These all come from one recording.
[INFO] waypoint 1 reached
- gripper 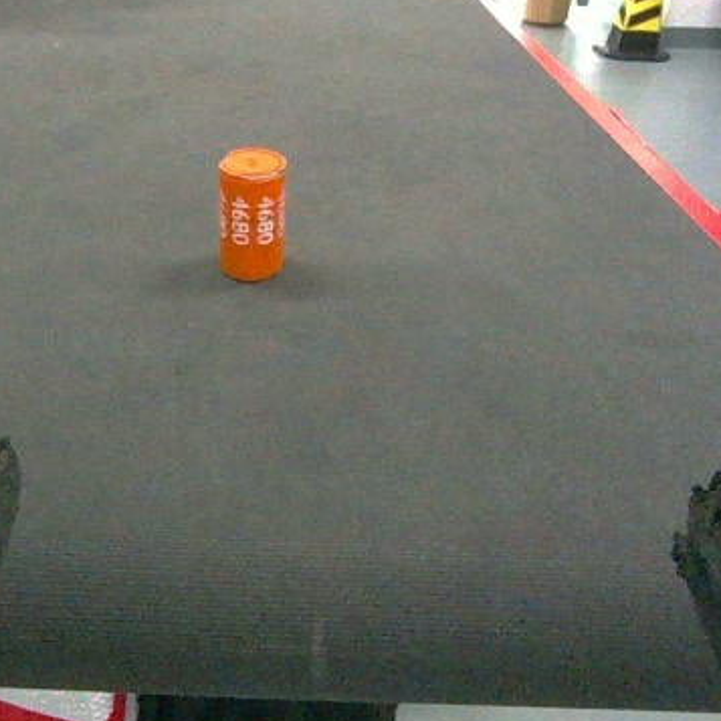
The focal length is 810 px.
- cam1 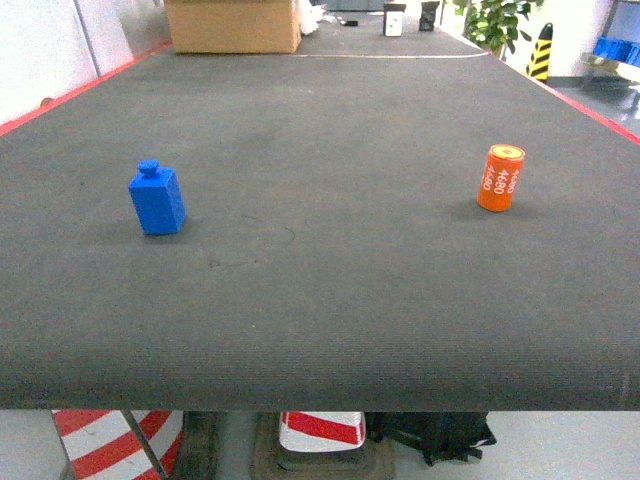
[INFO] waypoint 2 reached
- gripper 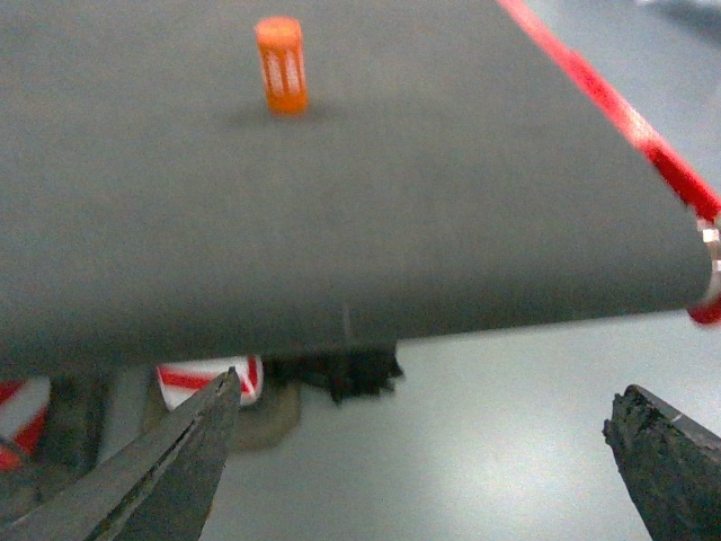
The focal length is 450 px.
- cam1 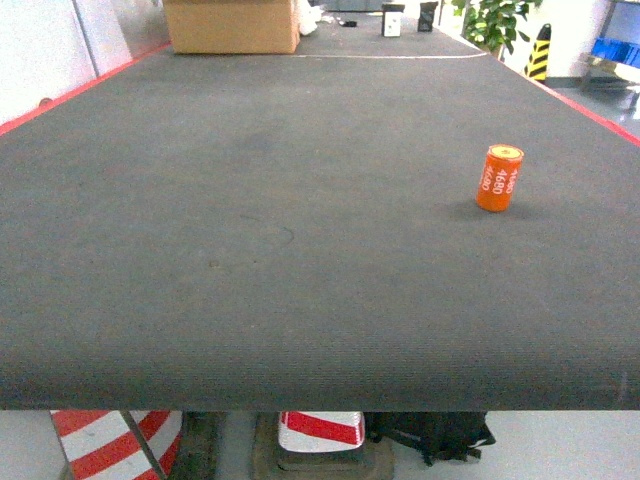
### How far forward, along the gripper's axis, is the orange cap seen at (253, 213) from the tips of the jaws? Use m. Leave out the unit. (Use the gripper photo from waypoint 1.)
0.403

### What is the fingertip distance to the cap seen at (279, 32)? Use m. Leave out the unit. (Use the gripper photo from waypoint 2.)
0.433

